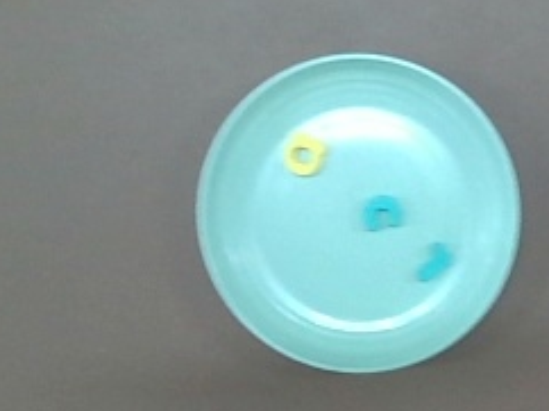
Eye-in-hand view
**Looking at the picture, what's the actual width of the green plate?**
About 7.8 in.

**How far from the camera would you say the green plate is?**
Maybe 22.0 in.

